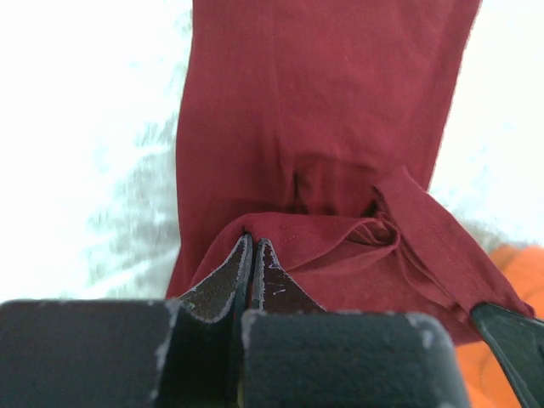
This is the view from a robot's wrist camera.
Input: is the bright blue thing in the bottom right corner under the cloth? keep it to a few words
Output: it's orange, not blue, and partly covered by the cloth
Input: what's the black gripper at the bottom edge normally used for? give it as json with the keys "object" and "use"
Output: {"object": "black gripper", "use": "grasping and holding things"}
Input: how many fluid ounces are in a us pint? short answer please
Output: 16 fluid ounces
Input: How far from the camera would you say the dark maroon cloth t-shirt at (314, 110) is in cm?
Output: Around 23.8 centimeters.
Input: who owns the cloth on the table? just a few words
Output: can't tell from the photo
